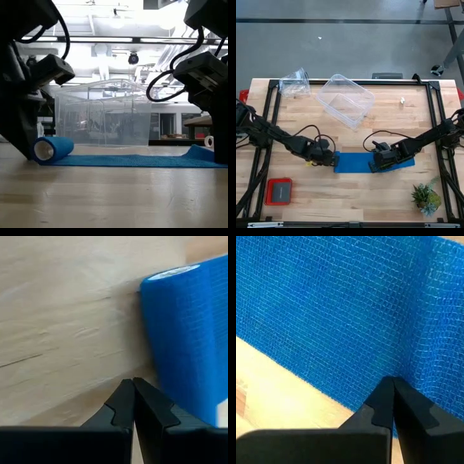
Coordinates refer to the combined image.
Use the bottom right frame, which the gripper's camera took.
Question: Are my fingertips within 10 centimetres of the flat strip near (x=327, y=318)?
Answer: yes

